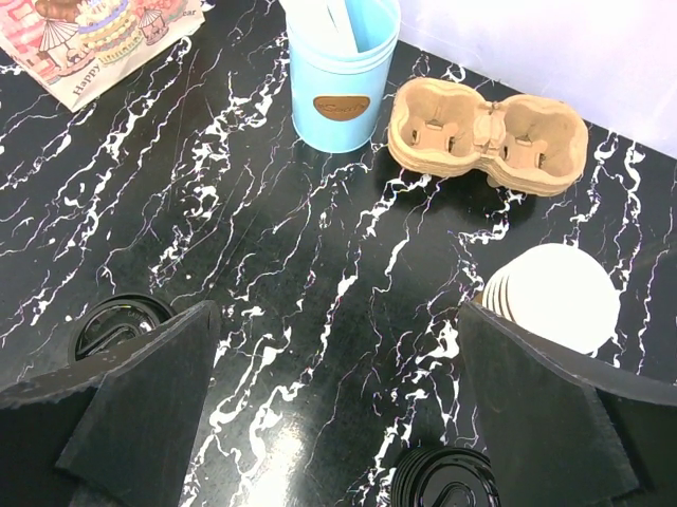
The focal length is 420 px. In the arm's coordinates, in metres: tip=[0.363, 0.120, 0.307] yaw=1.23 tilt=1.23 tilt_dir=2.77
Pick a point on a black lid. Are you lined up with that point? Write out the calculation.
Black lid: pixel (447, 475)
Going straight down, the gripper lands at: (321, 377)
Error right in the image ≈ 0.105 m
Error up in the image ≈ -0.086 m
Image right, in the arm's axes = (cos(yaw), sin(yaw)) = (cos(1.23), sin(1.23)) = (0.334, 0.942)
Image up, in the arm's axes = (-sin(yaw), cos(yaw)) = (-0.942, 0.334)
Move = error right × image right + error up × image up = 0.105 × (0.334, 0.942) + (-0.086) × (-0.942, 0.334) = (0.116, 0.070) m
Goal = tip + move = (0.363, 0.120) + (0.116, 0.070) = (0.479, 0.190) m
Distance to move = √(0.116² + 0.070²) = 0.135 m
Lined up (within 0.02 m)? 0.135 ≥ 0.02, so no
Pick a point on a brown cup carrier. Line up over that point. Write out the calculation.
Brown cup carrier: pixel (527, 139)
Going straight down, the gripper lands at: (321, 377)
Error right in the image ≈ 0.241 m
Error up in the image ≈ 0.267 m
Image right, in the arm's axes = (cos(yaw), sin(yaw)) = (cos(1.23), sin(1.23)) = (0.334, 0.942)
Image up, in the arm's axes = (-sin(yaw), cos(yaw)) = (-0.942, 0.334)
Move = error right × image right + error up × image up = 0.241 × (0.334, 0.942) + 0.267 × (-0.942, 0.334) = (-0.171, 0.316) m
Goal = tip + move = (0.363, 0.120) + (-0.171, 0.316) = (0.192, 0.436) m
Distance to move = √((-0.171)² + 0.316²) = 0.359 m
Lined up to begin with (within 0.02 m)? 0.359 ≥ 0.02, so no
